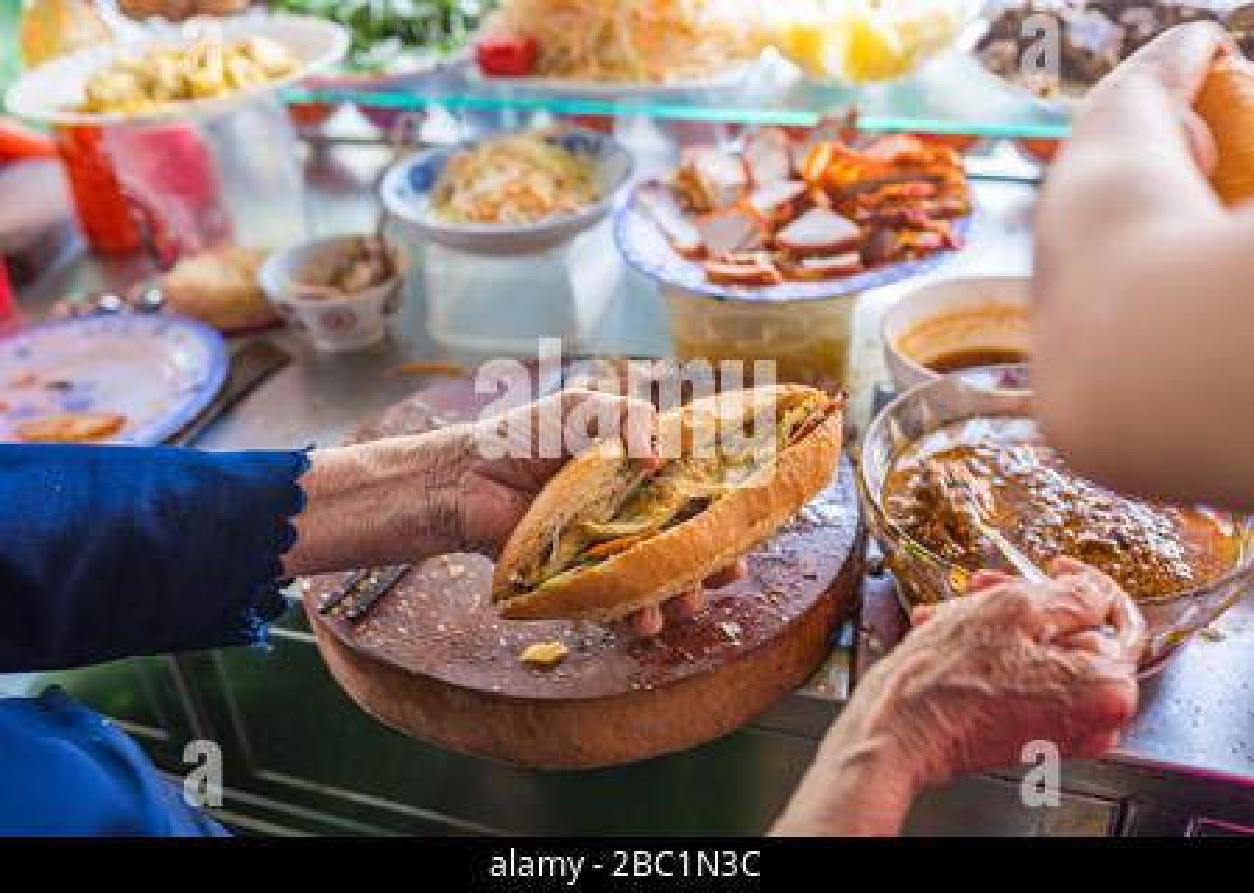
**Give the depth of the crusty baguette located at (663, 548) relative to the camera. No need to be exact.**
867 mm

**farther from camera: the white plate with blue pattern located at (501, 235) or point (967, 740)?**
The white plate with blue pattern located at (501, 235)

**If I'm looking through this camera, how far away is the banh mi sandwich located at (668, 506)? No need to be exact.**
897 mm

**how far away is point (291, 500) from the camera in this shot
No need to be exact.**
918 mm

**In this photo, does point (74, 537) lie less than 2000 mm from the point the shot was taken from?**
Yep

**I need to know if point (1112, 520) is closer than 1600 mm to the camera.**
Yep

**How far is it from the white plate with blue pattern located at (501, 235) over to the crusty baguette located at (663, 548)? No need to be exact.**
389 mm

